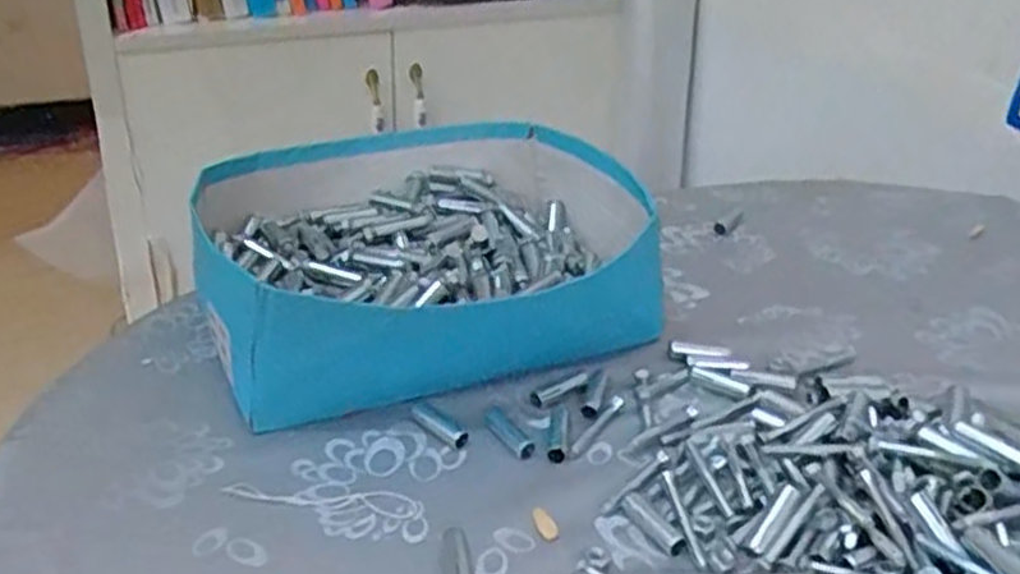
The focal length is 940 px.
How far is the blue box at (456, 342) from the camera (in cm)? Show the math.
Opposite edges: (204, 304), (654, 203)
True span ≈ 32.3 cm
Span in pixels = √((654 − 204)² + (304 − 203)²) = 461 px
Distance from the camera = focal length × true span ÷ span in pixels = 940 × 32.3 ÷ 461 = 65.9 cm
